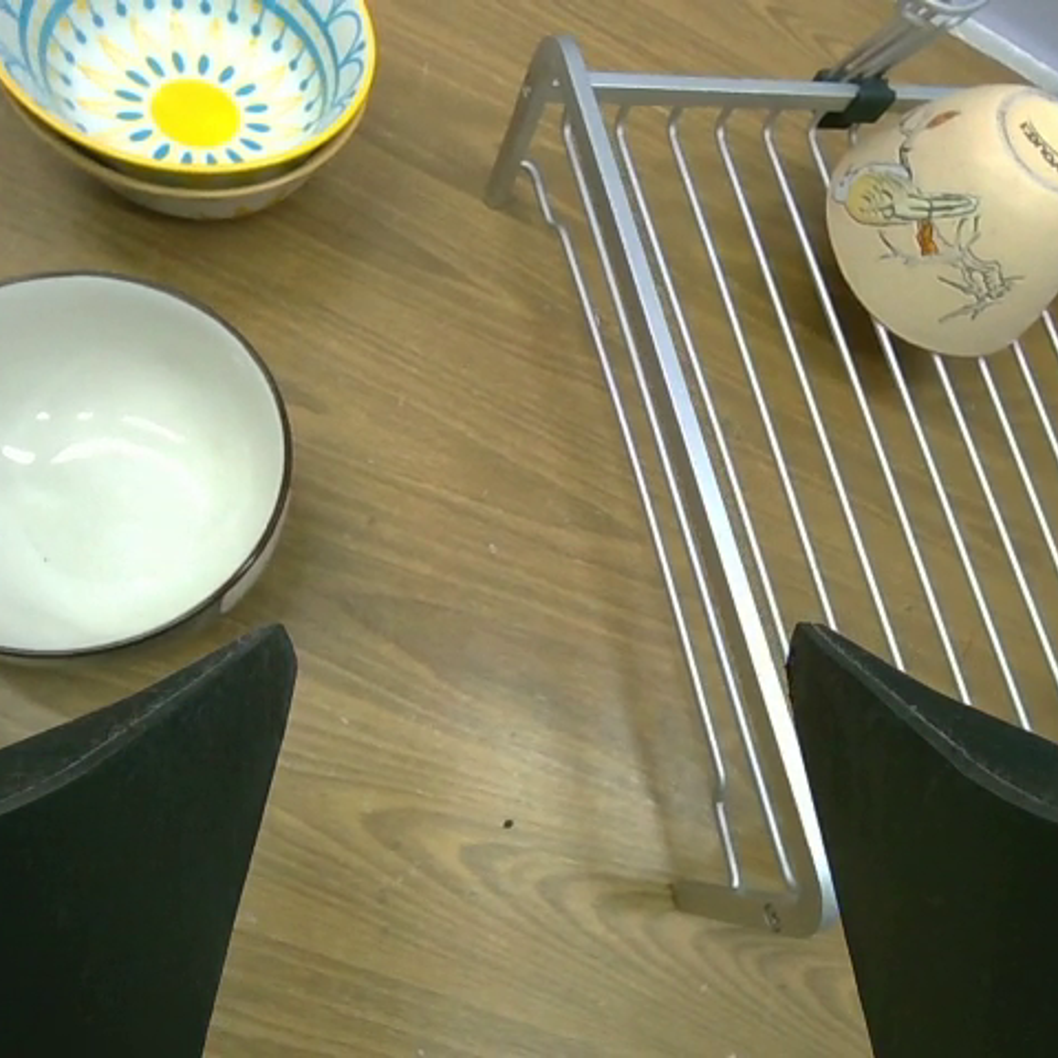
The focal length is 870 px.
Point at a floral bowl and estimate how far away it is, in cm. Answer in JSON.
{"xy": [192, 93], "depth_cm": 32.3}
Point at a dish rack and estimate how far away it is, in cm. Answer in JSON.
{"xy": [1030, 523], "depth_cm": 41.5}
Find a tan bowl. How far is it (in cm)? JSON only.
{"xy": [221, 203], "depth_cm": 29.1}
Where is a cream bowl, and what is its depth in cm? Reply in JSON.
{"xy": [78, 435], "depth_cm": 27.2}
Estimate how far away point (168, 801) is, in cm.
10.6
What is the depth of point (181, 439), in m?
0.278
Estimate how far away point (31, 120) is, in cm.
26.3
